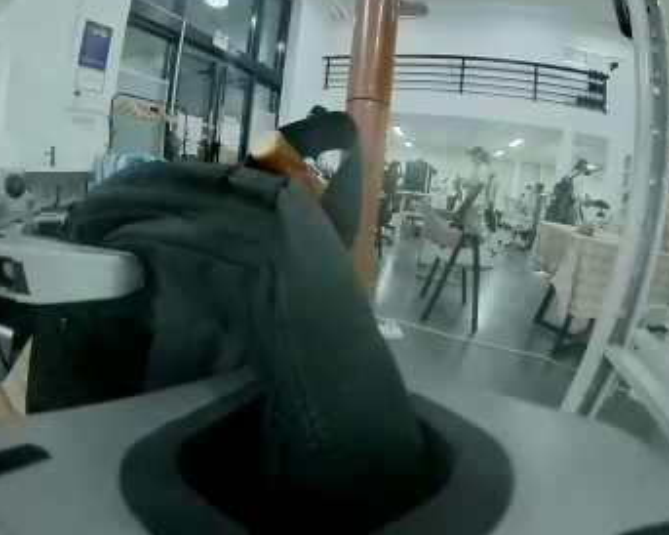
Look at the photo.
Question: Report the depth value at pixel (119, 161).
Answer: Roughly 180.3 cm from the viewpoint.

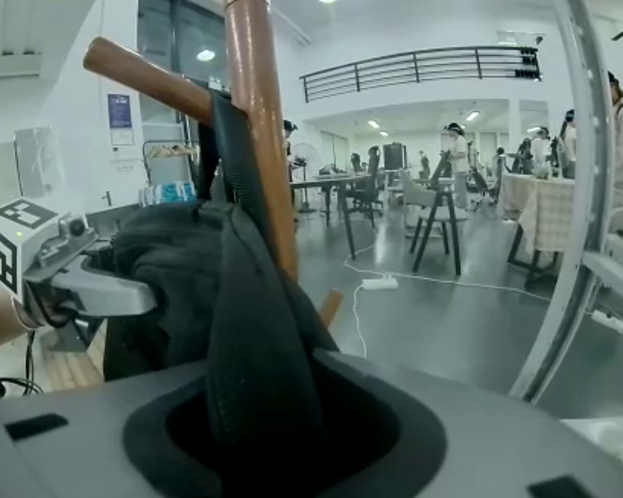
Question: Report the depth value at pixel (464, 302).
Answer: Roughly 132.5 cm from the viewpoint.

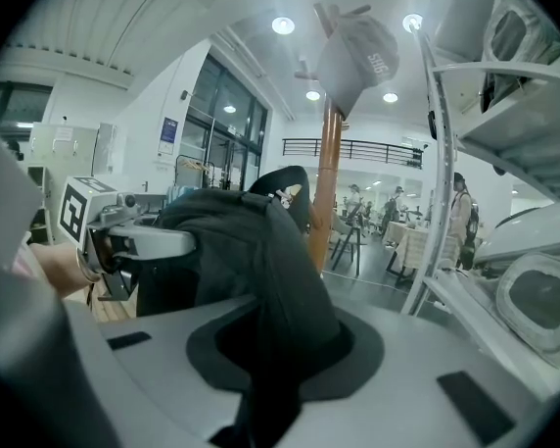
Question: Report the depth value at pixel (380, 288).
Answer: Roughly 145.8 cm from the viewpoint.

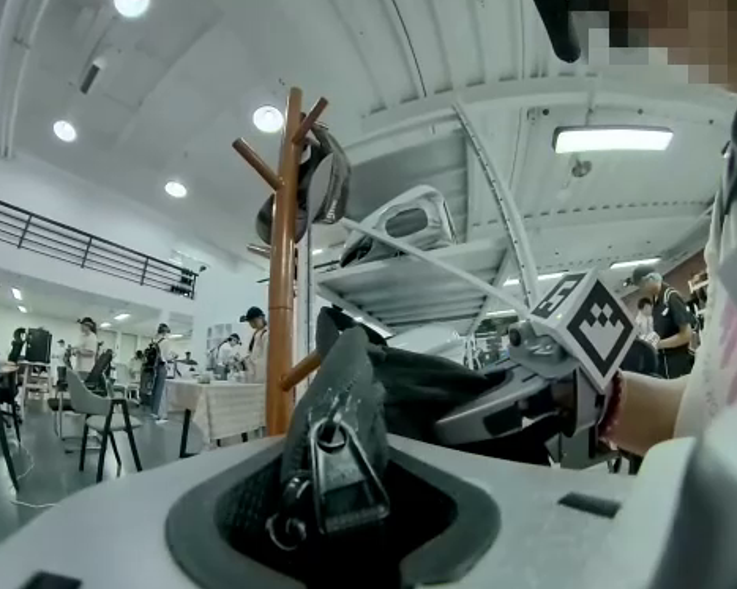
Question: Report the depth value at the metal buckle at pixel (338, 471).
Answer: Roughly 7.0 cm from the viewpoint.

